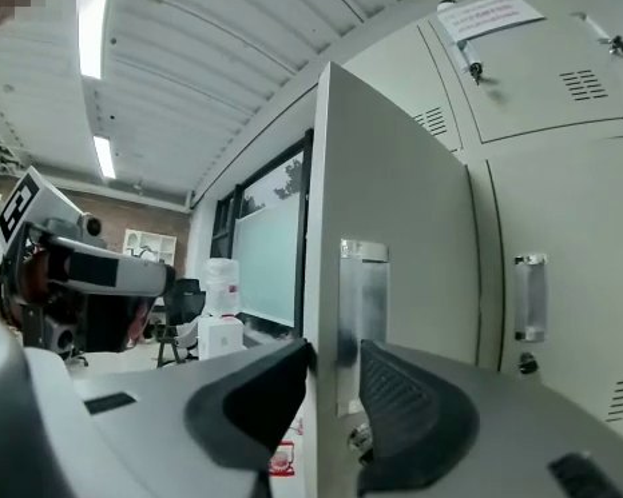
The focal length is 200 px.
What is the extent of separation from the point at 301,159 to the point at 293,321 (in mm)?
1552

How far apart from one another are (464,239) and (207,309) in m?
1.759

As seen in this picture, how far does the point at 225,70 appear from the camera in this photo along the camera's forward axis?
1377mm

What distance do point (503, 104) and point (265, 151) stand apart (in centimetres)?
237.9

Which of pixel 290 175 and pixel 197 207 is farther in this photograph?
pixel 197 207

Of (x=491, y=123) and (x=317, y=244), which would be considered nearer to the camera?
(x=317, y=244)

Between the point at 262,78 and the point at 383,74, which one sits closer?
the point at 383,74

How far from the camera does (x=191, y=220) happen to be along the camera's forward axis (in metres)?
4.185

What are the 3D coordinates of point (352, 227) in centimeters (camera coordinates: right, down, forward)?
(2.5, -1.3, 12.0)

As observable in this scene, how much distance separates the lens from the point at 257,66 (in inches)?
53.61

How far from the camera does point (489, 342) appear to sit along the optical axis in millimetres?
191

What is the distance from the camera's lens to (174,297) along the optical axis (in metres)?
2.080

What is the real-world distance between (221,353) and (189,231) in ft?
12.010

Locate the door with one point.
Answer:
(391, 210)

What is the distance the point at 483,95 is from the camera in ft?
0.697

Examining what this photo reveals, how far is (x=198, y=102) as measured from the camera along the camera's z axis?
1722 millimetres

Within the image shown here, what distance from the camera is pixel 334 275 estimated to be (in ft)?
0.377

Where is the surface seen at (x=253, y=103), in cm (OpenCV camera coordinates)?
(-63.4, -149.7, 180.6)
